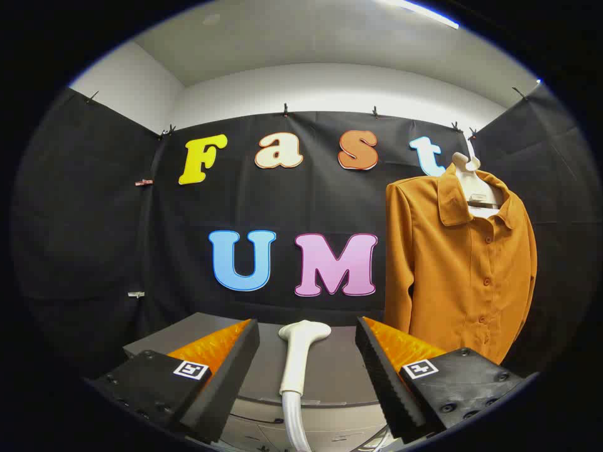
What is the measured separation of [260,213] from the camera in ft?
3.029

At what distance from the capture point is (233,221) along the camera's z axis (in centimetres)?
92.6

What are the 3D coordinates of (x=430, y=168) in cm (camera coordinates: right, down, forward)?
(65.2, -34.6, 86.4)

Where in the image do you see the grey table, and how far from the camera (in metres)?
(336,370), 0.261 metres

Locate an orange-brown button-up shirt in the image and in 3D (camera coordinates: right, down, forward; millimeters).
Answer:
[459,263], at (299, 80, 300)

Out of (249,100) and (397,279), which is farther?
(249,100)

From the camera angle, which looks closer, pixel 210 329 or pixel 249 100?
pixel 210 329

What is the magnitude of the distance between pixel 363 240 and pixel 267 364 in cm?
72.2

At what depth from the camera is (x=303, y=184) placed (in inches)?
36.28

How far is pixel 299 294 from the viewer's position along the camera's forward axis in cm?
88.4

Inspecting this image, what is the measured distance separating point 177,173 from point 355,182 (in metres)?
0.941

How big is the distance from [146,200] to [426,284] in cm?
127.2

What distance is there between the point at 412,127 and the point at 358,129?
1.098 feet

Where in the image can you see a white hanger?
(472, 166)

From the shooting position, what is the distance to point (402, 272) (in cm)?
33.1

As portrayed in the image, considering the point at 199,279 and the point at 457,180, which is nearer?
the point at 457,180

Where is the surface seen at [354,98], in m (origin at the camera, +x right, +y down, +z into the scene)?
(0.302, -0.874, 0.971)

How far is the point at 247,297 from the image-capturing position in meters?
0.897

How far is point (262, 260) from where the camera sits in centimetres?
90.7

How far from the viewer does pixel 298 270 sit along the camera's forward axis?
2.932 feet
